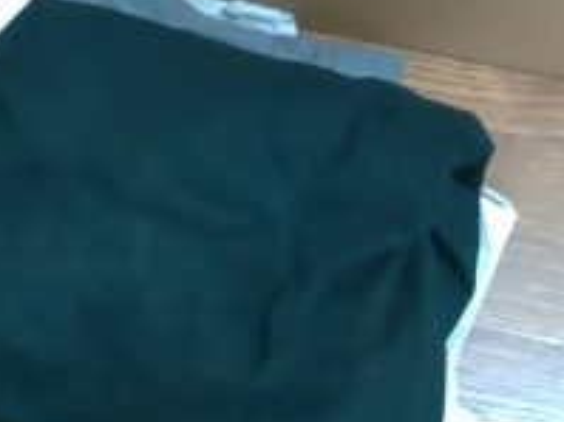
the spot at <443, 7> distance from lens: 0.509 metres.
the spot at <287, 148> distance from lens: 0.381 metres.
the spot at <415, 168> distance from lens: 0.362 metres.
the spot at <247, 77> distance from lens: 0.397 metres.
